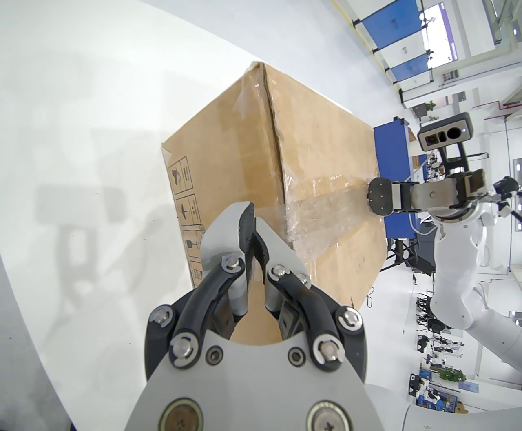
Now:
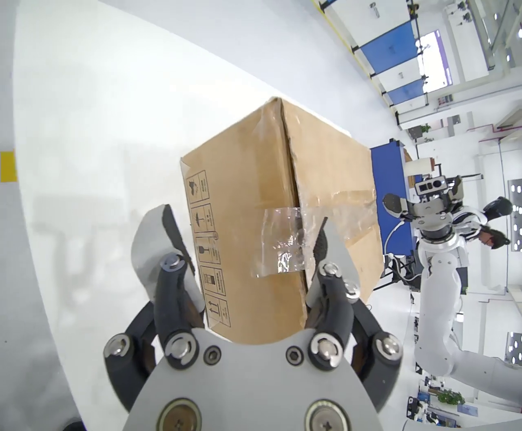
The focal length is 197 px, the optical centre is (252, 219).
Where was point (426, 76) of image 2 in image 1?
[431, 51]
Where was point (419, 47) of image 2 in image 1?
[423, 20]
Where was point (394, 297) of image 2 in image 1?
[397, 279]
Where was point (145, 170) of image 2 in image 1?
[125, 159]
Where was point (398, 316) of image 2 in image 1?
[401, 297]
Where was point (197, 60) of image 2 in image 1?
[178, 33]
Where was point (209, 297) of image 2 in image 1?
hidden
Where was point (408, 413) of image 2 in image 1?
[410, 389]
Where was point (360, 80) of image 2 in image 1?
[362, 56]
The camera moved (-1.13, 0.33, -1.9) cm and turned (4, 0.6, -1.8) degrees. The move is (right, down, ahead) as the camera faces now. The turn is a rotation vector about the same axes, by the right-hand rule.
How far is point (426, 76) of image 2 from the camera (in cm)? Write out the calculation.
Same point in image 1: (431, 51)
Lens distortion: too large to triangulate
Depth ≈ 423.5 cm
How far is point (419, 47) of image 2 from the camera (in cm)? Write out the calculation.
Same point in image 1: (423, 20)
Lens distortion: too large to triangulate
Depth ≈ 344.2 cm
